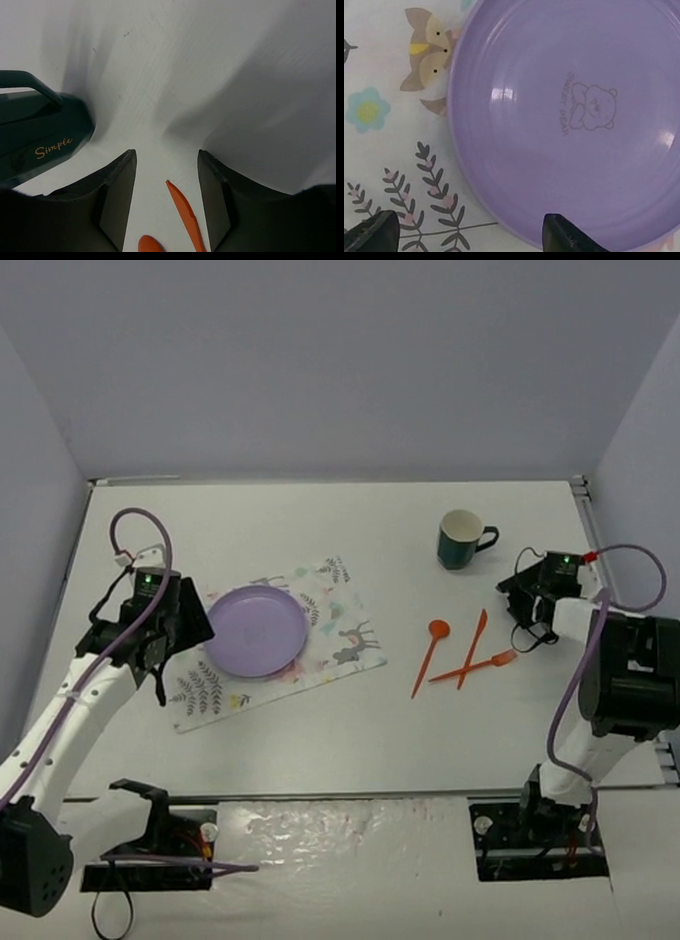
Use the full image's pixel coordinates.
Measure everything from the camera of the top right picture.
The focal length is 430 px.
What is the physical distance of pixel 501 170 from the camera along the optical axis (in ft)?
0.905

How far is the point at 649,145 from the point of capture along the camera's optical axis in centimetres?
30.2

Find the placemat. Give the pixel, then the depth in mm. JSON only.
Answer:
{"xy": [359, 111], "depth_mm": 255}

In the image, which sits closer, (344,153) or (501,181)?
(344,153)

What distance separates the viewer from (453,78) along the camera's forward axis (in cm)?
25.2

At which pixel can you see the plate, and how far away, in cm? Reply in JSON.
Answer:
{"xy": [595, 89], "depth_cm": 29.1}

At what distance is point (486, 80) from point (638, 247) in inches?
5.80

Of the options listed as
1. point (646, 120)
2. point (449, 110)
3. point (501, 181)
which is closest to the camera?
point (449, 110)

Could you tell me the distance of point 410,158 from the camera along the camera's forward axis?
0.863ft

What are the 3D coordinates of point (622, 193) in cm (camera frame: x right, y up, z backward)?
(7.6, -4.7, -29.8)

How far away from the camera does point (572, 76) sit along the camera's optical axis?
28.7 centimetres

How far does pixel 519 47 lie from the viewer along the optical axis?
0.277m

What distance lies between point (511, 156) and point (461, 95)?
51 mm

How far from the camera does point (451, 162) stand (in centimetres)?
27.0

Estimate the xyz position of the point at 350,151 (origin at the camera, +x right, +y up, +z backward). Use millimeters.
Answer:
(-98, -16, -254)

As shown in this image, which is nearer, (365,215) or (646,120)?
(365,215)

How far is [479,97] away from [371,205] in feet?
0.311

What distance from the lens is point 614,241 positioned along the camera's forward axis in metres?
0.287

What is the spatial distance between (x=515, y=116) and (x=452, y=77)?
0.165 ft
